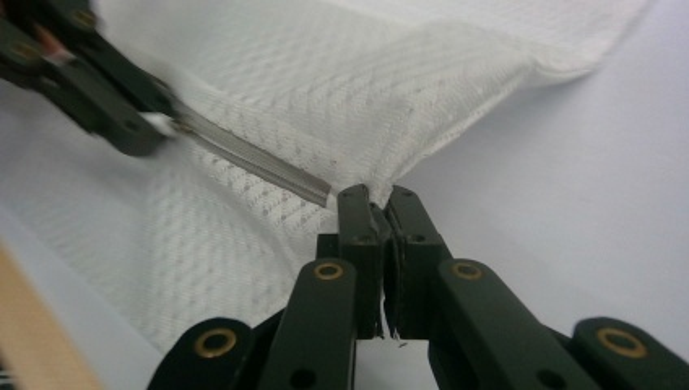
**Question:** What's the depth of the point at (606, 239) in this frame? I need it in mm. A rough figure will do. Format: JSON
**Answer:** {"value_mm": 144}

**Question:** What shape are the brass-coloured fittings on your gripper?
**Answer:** Round rings

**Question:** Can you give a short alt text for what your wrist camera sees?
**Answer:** Two black robot grippers hold a white mesh fabric item with a grey zipper.

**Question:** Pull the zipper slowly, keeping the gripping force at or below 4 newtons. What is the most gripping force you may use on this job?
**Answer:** 4 newtons

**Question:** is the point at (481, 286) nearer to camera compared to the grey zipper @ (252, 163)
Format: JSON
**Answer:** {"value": true}

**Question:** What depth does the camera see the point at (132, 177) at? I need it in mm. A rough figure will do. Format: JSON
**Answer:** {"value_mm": 176}

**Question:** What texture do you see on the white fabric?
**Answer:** It has a mesh texture with rows of tiny holes.

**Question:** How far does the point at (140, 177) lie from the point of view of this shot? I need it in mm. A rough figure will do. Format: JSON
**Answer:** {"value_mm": 174}

